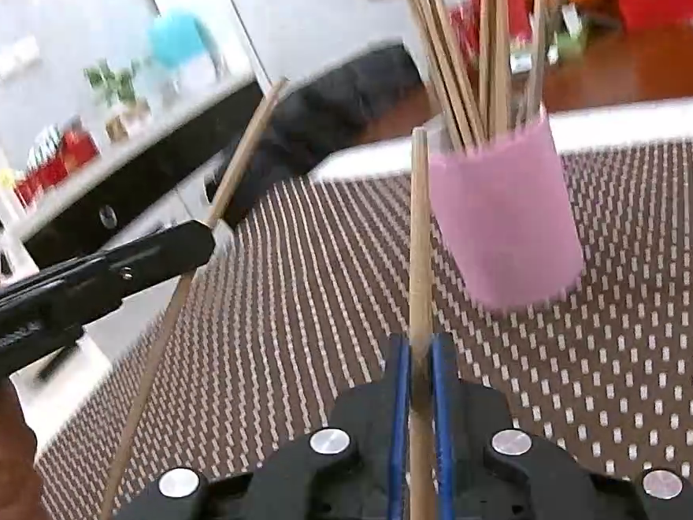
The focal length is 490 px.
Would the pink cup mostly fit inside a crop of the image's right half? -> yes
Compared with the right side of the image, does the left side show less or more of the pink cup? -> less
